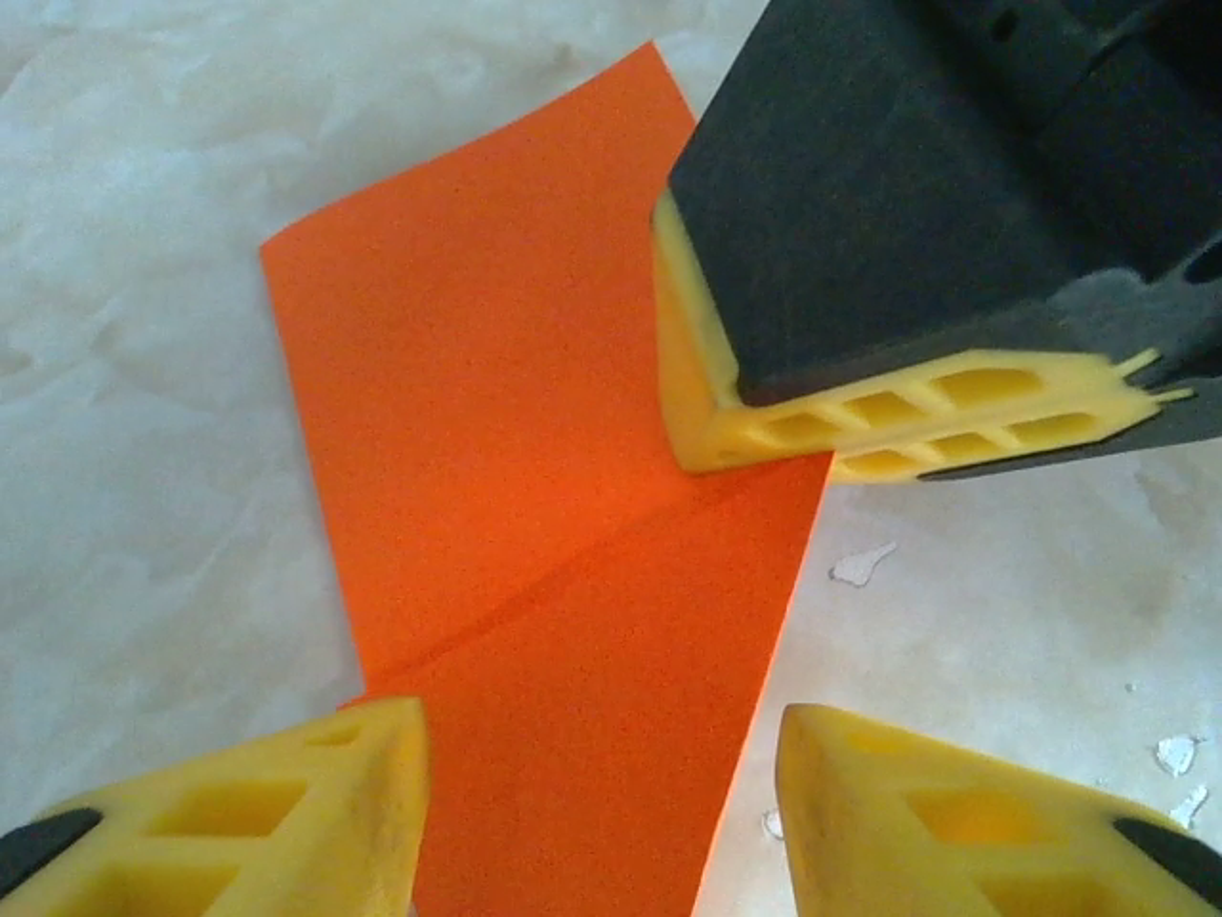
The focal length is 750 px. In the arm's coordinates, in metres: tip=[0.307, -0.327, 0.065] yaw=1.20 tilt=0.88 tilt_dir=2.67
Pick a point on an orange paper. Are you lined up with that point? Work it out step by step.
Orange paper: at (579, 600)
Going straight down, the gripper lands at: (575, 755)
Error right in the picture: about 0.001 m
Error up in the picture: about 0.028 m
Picture right, in the arm's axes = (cos(yaw), sin(yaw)) = (cos(1.20), sin(1.20)) = (0.362, 0.932)
Picture up, in the arm's axes = (-sin(yaw), cos(yaw)) = (-0.932, 0.362)
Move = error right * picture right + error up * picture up = 0.001 * (0.362, 0.932) + 0.028 * (-0.932, 0.362) = (-0.026, 0.011) m
New position = tip + move = (0.307, -0.327) + (-0.026, 0.011) = (0.281, -0.316) m
Length of the move = sqrt((-0.026)^2 + 0.011^2) = 0.028 m
Lined up (within 0.02 m)? 0.028 >= 0.02, so no
